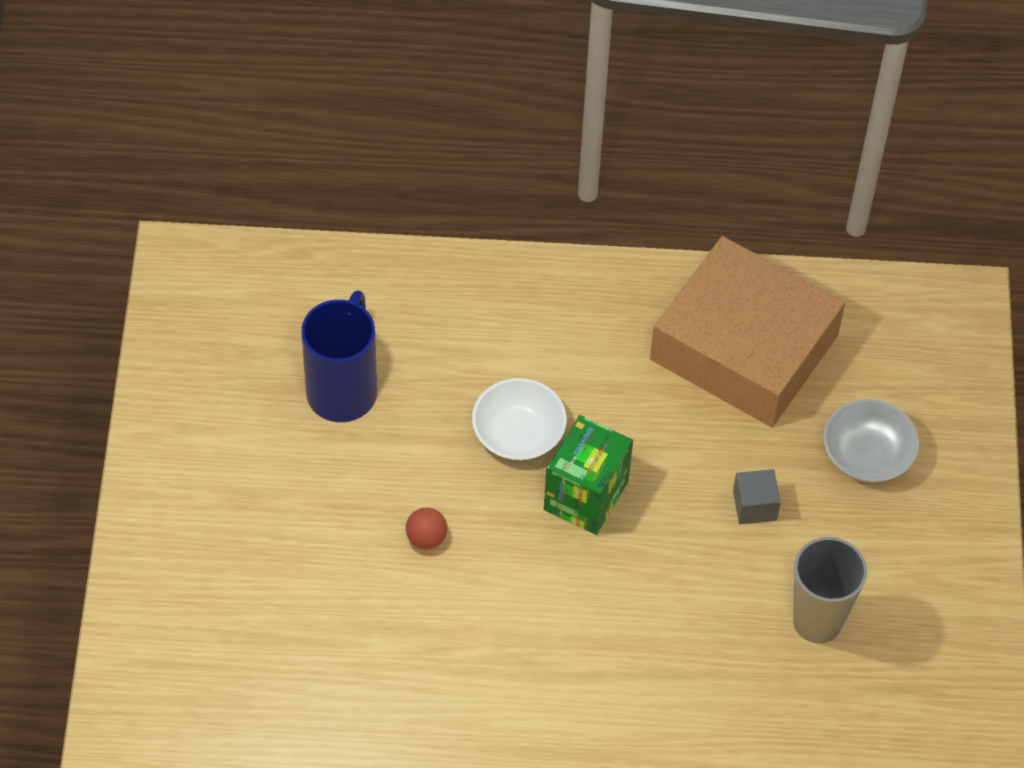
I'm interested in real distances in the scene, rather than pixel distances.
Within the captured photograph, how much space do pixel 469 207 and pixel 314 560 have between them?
137.3 centimetres

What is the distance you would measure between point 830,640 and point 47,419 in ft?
4.847

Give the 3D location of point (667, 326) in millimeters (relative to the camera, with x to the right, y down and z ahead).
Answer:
(151, -56, 2759)

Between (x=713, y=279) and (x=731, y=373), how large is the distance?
105 mm

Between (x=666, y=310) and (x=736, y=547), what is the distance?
245mm

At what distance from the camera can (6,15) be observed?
4150 millimetres

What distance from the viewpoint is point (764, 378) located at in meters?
2.730

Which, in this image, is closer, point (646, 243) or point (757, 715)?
point (757, 715)

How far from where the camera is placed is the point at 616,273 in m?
2.865

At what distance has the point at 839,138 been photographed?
4067 millimetres

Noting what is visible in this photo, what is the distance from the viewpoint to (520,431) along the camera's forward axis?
9.058 ft

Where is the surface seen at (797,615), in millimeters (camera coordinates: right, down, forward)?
(264, 214, 2627)

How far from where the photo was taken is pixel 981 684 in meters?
2.634

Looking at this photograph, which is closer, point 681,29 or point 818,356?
point 818,356

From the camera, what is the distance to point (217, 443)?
275.1cm

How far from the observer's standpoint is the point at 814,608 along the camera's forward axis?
8.469 feet

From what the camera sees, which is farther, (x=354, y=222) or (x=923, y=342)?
(x=354, y=222)

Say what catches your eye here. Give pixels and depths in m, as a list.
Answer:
- cube (756, 496): 2.691 m
- bowl (871, 440): 2.764 m
